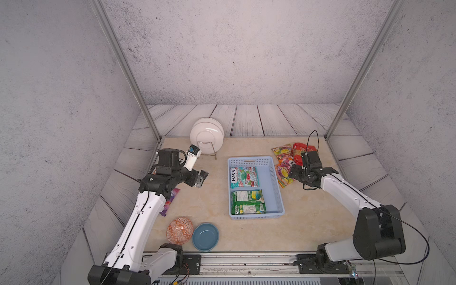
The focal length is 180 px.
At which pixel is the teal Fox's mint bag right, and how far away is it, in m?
(244, 176), 1.003 m
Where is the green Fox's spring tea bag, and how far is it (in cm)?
(249, 202), 87.8 cm
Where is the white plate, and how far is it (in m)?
(207, 133), 1.029 m
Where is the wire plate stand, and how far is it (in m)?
(215, 154), 1.106 m
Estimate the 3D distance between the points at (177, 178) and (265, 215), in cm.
46.3
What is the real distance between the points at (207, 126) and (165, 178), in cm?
57.0
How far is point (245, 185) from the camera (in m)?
0.97
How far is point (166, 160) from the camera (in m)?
0.56
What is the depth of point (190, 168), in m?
0.66
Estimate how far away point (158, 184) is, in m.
0.50
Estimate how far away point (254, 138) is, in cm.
124.0
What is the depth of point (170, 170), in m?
0.56
